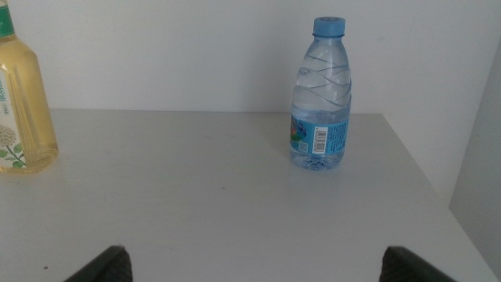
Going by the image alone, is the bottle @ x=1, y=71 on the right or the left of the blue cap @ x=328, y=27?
Left
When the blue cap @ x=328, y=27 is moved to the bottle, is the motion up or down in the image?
Down
